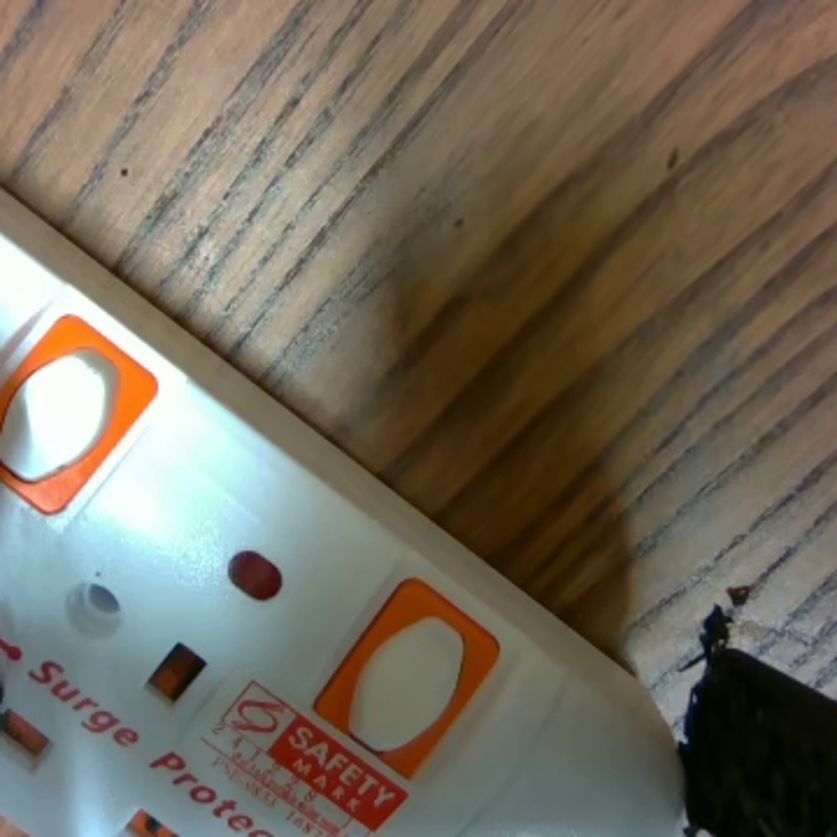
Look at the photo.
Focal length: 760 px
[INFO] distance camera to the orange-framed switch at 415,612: 0.096 m
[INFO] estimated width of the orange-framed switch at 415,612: 0.016 m
